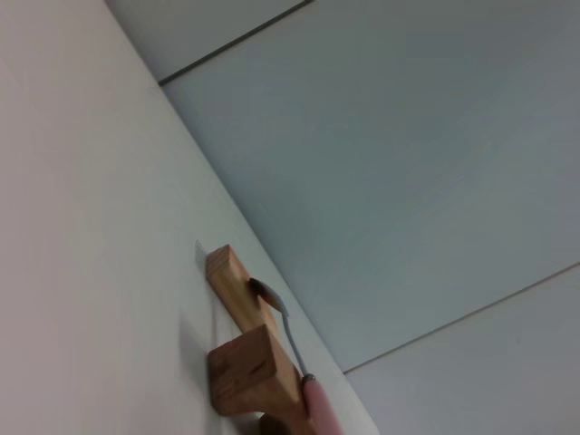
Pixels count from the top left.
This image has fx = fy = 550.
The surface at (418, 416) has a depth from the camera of 71.3 cm.
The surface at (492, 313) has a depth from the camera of 64.3 cm.
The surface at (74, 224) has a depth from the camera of 18.3 cm.
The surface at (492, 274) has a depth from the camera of 61.5 cm.
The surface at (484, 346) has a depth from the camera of 66.7 cm.
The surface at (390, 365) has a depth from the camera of 66.2 cm.
